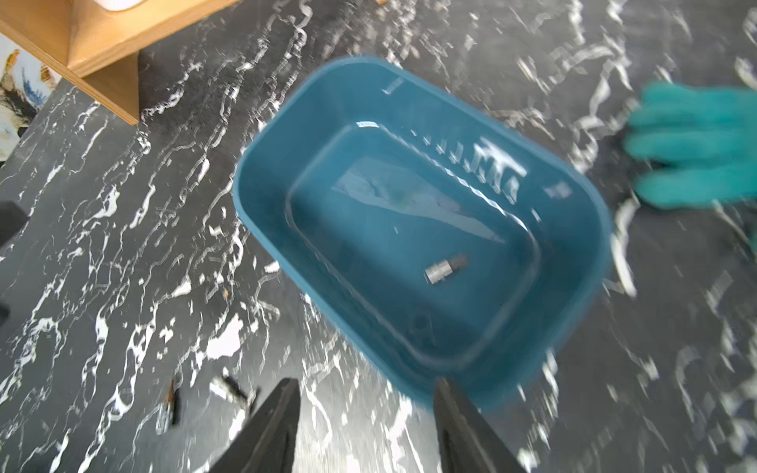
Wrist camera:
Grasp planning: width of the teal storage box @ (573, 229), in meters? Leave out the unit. 0.167
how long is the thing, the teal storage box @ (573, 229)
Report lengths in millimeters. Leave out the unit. 248
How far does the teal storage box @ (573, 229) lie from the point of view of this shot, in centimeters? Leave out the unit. 17.2
